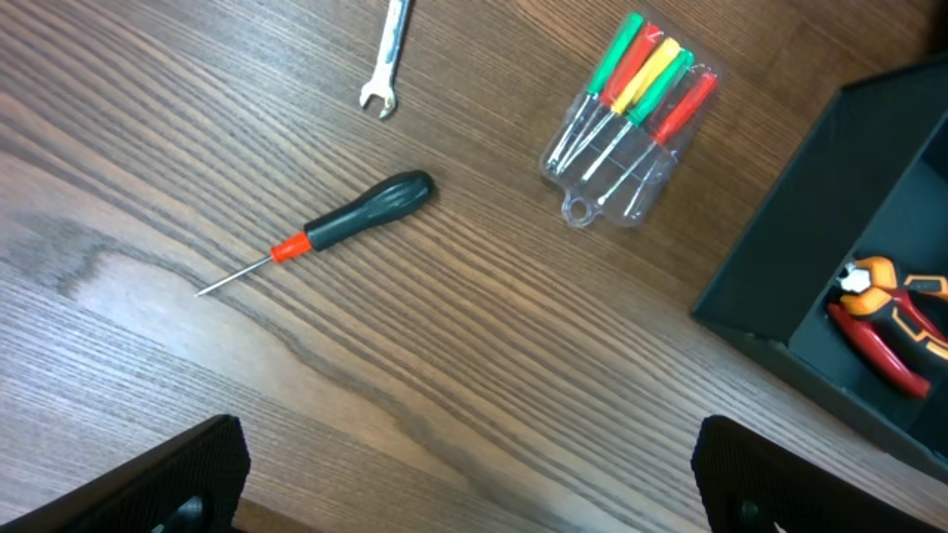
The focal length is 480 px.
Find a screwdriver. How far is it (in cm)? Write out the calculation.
Pixel: (400, 194)
Opposite edges: (199, 295), (431, 179)
Span in the image = √((431 − 199)² + (295 − 179)²) = 259 px
True span ≈ 14.9 cm
Distance from the camera = focal length × true span / span in the image = 480 × 14.9 / 259 = 27.6 cm
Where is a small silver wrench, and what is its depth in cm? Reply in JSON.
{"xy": [379, 88], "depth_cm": 27.1}
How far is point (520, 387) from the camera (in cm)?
30.6
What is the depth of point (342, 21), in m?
0.269
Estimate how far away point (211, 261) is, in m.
0.274
